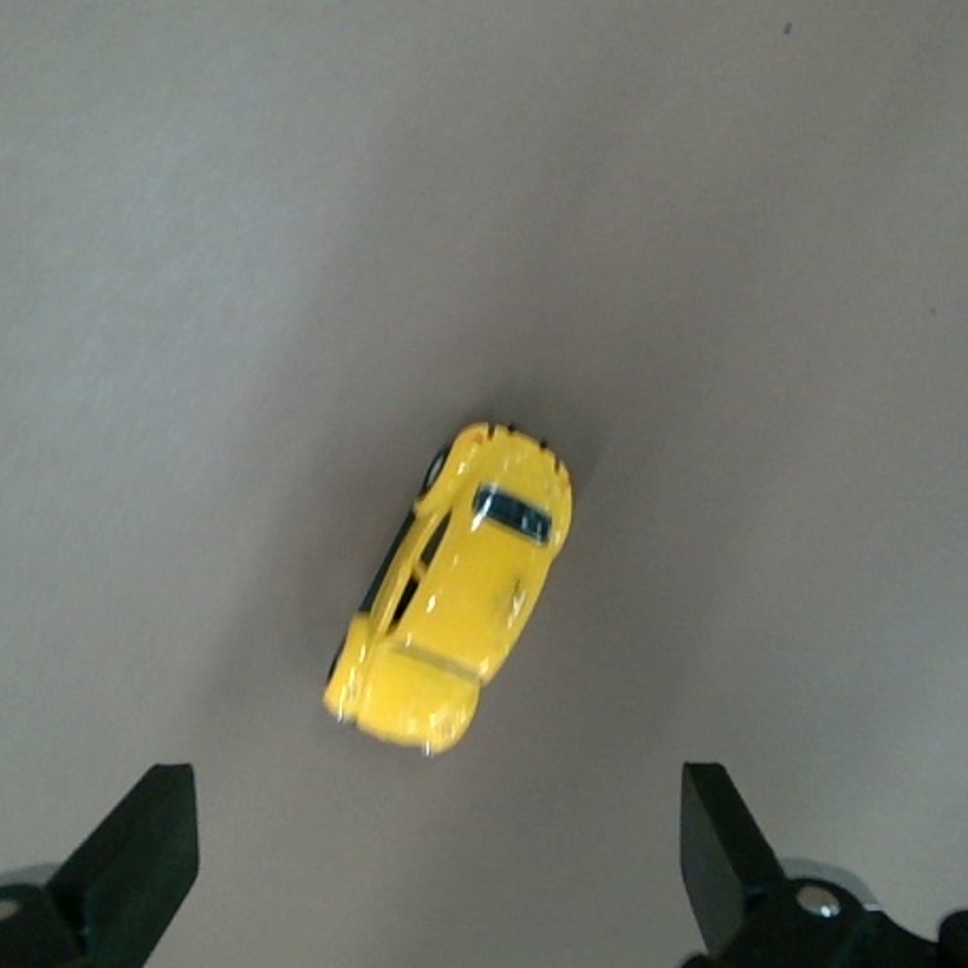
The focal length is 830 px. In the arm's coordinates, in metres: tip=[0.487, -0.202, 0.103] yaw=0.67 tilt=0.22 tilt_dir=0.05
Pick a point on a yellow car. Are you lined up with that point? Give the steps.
Yellow car: at (446, 608)
Spot straight below the gripper: (408, 627)
Offset right in the image ≈ 0.011 m
Offset up in the image ≈ 0.006 m
Image right, in the arm's axes = (cos(yaw), sin(yaw)) = (cos(0.67), sin(0.67)) = (0.784, 0.621)
Image up, in the arm's axes = (-sin(yaw), cos(yaw)) = (-0.621, 0.784)
Move = offset right · image right + offset up · image up = 0.011 · (0.784, 0.621) + 0.006 · (-0.621, 0.784) = (0.005, 0.012) m
Target = tip + move = (0.487, -0.202) + (0.005, 0.012) = (0.492, -0.190) m
Length of the move = √(0.005² + 0.012²) = 0.013 m
Lined up (within 0.02 m)? 0.013 < 0.02, so yes
